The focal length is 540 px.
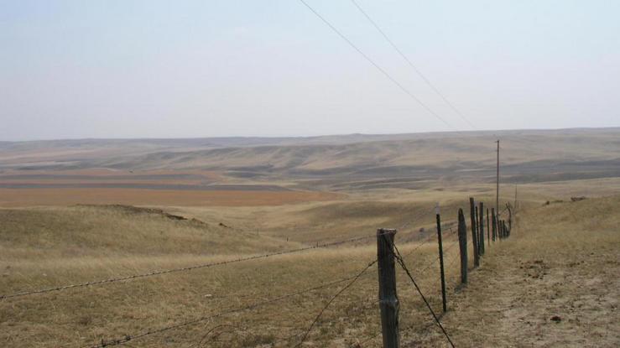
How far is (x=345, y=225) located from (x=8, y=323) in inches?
1445

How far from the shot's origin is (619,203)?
30953 mm

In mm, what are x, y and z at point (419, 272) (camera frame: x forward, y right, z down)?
(16219, 3287, 2936)

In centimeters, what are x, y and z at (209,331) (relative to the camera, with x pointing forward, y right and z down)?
(1113, -207, 324)

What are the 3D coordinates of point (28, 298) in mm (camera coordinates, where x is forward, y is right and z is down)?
(13719, -7111, 3163)

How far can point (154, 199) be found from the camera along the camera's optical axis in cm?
7912

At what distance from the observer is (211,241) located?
29.4m

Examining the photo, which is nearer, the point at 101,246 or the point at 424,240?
the point at 101,246

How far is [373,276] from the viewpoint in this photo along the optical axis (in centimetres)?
1647

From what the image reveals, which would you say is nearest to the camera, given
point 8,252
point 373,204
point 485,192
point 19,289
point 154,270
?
point 19,289

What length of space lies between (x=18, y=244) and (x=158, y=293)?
12.0 metres

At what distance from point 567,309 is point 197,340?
7.56 meters

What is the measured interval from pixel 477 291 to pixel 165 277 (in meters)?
9.15

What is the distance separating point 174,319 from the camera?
41.3 ft

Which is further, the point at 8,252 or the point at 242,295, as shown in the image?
the point at 8,252

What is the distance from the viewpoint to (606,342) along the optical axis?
9055 mm

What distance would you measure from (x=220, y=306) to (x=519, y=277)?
805 centimetres

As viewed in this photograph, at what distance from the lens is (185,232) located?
30.6 meters

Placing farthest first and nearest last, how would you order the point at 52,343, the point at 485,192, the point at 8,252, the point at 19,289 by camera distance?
the point at 485,192 > the point at 8,252 > the point at 19,289 > the point at 52,343

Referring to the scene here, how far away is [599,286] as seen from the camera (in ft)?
42.4

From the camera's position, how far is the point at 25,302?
13438mm

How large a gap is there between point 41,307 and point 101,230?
15.3 metres
